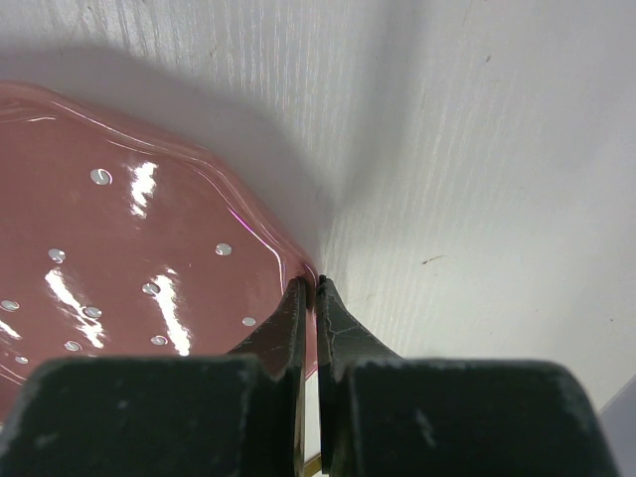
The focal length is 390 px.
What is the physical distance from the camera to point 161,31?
0.359 ft

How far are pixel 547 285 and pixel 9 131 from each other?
22.0 cm

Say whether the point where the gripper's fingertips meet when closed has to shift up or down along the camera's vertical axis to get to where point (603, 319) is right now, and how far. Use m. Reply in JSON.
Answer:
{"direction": "down", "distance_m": 0.024}

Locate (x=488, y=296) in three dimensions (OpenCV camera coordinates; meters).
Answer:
(0.080, 0.027, 0.182)

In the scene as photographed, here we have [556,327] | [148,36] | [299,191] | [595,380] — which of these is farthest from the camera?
[595,380]

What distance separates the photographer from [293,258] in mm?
158

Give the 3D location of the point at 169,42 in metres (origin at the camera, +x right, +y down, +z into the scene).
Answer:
(-0.043, -0.057, 0.111)

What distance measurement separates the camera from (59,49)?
111mm

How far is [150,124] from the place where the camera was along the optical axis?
0.126 m

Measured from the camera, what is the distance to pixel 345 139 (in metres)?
0.131

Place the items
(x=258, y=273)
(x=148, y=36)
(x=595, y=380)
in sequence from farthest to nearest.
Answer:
(x=595, y=380), (x=258, y=273), (x=148, y=36)

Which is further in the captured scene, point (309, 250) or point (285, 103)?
point (309, 250)

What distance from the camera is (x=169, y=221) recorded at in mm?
146

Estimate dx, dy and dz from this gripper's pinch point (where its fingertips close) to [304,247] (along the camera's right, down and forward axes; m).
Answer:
(-0.004, -0.014, 0.010)

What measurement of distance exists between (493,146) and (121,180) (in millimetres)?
130

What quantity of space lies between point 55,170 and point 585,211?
198 millimetres

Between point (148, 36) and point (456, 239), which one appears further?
point (456, 239)

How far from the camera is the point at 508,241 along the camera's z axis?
0.161m

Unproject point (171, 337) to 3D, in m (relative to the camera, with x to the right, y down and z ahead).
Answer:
(-0.071, 0.047, 0.187)

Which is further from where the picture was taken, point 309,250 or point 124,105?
point 309,250

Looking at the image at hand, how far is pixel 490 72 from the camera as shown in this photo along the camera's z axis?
119mm

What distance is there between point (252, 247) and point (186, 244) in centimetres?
2.6

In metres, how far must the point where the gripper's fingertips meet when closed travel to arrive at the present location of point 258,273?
0.027

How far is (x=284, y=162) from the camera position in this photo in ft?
0.446

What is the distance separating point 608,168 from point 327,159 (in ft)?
0.340

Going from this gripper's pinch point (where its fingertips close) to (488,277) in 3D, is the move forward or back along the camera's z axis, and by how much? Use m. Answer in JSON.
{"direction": "forward", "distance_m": 0.025}
